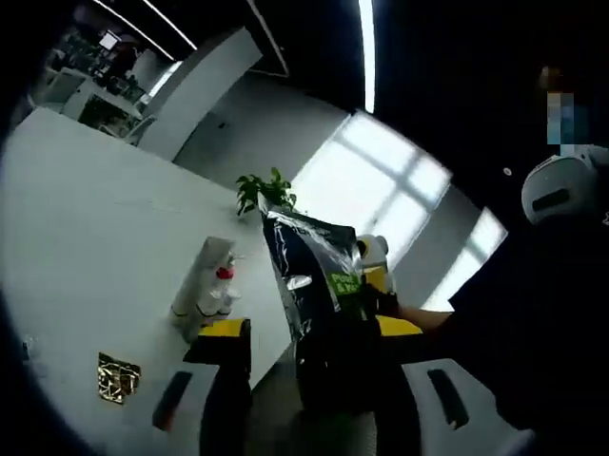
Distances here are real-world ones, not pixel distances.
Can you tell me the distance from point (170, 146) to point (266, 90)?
76.61 inches

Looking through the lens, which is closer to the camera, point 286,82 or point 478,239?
point 478,239

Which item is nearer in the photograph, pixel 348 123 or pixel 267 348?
pixel 267 348

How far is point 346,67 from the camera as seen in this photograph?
6.890 feet

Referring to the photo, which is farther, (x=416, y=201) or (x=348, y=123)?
(x=348, y=123)

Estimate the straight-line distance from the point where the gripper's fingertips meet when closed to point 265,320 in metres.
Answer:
0.422

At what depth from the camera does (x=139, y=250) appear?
0.327 metres

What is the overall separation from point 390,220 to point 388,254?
0.431 meters

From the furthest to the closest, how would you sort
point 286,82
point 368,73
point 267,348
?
point 286,82, point 368,73, point 267,348

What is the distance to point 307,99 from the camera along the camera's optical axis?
2.831m

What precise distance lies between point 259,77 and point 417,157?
325.8cm

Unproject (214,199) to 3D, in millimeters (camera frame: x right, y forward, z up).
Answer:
(-569, 1115, 171)

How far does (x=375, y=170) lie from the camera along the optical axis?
2.568 meters

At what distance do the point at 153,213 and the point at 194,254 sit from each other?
0.194 m

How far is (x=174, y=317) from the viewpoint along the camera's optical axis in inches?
10.00

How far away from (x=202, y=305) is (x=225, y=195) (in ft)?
4.265

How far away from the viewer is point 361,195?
2.574 meters

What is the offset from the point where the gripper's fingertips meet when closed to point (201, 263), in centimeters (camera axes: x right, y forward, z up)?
(-14.3, 11.9, 0.3)

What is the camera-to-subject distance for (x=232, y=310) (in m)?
0.428

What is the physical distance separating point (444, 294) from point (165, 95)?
4.772 metres

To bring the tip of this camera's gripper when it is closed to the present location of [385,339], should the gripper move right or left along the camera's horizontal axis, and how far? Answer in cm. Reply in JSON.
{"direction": "right", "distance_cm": 3.6}

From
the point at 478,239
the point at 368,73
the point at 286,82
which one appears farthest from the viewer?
the point at 286,82

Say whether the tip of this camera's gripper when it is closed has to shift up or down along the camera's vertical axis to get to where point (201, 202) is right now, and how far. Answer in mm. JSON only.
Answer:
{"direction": "up", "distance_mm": 176}

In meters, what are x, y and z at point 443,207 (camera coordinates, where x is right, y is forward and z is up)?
(1.837, 2.301, 0.283)

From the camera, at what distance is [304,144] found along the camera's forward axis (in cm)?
275.4

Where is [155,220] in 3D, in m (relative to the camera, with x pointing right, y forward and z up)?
(-0.448, 0.464, 0.022)

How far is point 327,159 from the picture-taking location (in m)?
2.704
